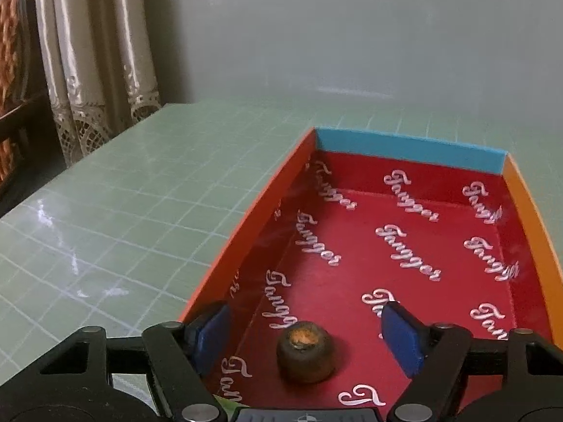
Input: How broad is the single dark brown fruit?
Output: approximately 1.1 inches
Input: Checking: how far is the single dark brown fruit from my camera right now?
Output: approximately 6.3 inches
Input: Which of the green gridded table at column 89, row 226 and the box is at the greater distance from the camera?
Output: the green gridded table
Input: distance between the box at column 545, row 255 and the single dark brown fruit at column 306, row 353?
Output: approximately 5.5 inches
